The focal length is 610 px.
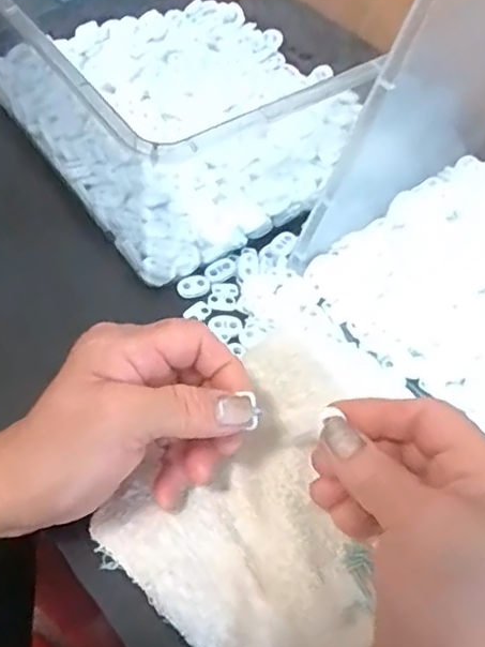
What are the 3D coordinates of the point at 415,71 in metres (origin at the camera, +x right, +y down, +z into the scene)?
(0.108, -0.162, 0.409)

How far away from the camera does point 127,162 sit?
429 mm

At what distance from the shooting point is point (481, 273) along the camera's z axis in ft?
1.35

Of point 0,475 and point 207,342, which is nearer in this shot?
point 0,475

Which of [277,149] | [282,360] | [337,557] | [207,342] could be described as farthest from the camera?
[277,149]

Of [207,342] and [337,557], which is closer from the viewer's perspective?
[207,342]

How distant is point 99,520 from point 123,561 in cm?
2.4

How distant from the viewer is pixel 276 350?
0.37 m

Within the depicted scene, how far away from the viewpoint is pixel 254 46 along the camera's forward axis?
0.56m

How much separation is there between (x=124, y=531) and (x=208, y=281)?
0.18m

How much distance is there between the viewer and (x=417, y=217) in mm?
419

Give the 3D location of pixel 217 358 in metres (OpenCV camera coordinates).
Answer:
(-0.013, 0.016, 0.290)

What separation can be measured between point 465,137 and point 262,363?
21.2 centimetres

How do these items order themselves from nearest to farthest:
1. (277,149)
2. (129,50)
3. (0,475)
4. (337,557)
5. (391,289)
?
(0,475)
(337,557)
(391,289)
(277,149)
(129,50)

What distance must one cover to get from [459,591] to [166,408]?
0.414ft

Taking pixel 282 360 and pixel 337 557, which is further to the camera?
pixel 282 360

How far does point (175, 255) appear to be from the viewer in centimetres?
40.5

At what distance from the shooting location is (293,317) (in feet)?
1.30

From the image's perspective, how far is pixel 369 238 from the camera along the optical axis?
419mm

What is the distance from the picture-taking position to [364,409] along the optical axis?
28.8 cm

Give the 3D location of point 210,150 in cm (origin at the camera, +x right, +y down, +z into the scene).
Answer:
(-2.5, -12.4, 43.8)

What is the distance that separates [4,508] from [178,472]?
8.5 centimetres

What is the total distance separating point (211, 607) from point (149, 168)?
11.06 inches
